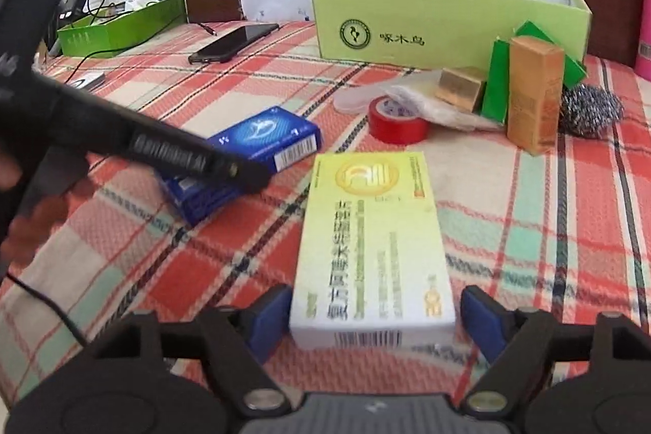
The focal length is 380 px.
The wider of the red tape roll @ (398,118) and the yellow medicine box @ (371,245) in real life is the yellow medicine box.
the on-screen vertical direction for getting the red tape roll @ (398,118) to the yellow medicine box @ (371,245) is down
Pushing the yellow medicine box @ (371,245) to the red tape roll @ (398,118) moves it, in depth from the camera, farther
